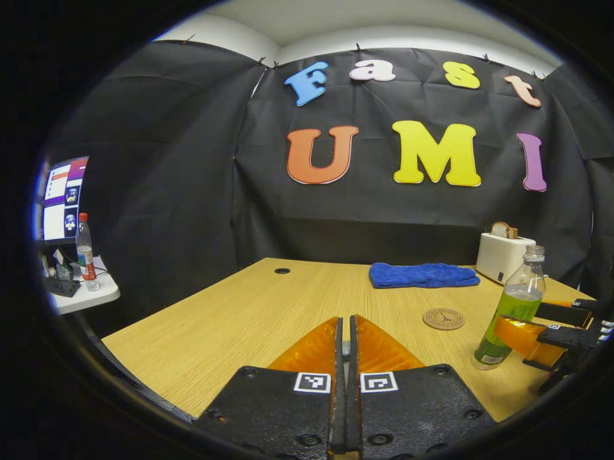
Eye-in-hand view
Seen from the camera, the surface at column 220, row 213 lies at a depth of 0.876 metres.
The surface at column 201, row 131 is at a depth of 0.754 metres.
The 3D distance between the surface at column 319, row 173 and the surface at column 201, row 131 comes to 0.616 metres.
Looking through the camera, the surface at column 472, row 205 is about 0.545 metres away.
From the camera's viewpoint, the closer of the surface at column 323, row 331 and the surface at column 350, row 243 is the surface at column 323, row 331.
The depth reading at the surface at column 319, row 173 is 0.781 metres.
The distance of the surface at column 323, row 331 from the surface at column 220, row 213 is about 0.875 metres.
